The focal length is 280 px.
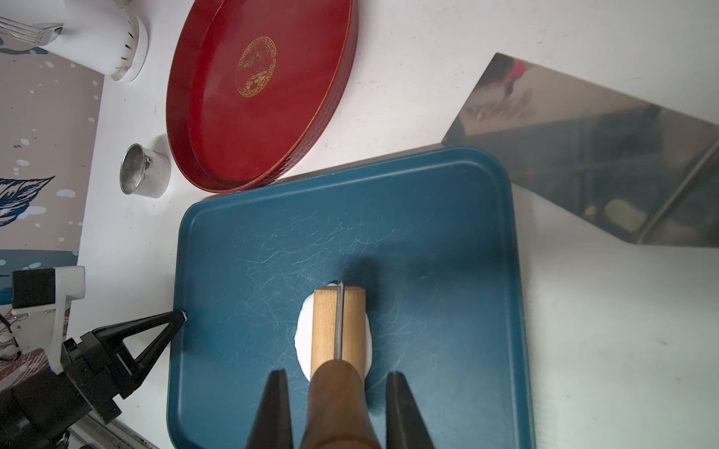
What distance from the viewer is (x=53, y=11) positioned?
0.41m

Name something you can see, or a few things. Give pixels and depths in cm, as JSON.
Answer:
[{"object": "steel scraper", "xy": [605, 157], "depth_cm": 17.0}]

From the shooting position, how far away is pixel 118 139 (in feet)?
1.72

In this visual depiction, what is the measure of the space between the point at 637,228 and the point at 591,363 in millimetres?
78

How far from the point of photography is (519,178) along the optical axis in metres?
0.19

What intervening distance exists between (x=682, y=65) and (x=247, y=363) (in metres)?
0.39

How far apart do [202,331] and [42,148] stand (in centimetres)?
57.0

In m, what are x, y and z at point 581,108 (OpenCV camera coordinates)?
(0.143, -0.070, 0.179)

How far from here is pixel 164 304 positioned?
382mm

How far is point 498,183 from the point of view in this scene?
19.4 centimetres

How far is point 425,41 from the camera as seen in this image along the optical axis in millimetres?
239

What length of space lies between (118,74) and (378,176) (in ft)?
1.87

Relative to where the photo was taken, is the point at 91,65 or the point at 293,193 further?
the point at 91,65

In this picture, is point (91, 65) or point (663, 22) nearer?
point (663, 22)

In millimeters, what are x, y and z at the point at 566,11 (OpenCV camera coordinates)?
(141, -135, 190)

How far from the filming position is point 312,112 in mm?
285

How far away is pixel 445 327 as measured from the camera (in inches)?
7.82

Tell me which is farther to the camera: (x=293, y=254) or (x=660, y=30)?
(x=293, y=254)
